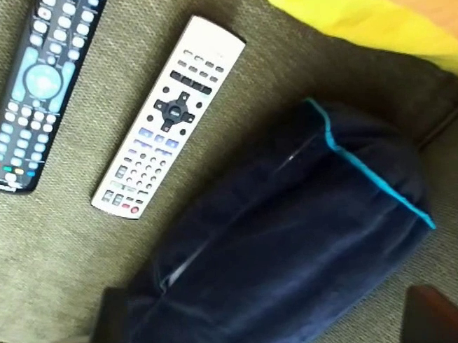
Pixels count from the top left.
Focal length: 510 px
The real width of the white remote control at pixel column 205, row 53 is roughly 0.049 meters.
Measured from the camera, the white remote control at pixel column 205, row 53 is 0.402 meters away.
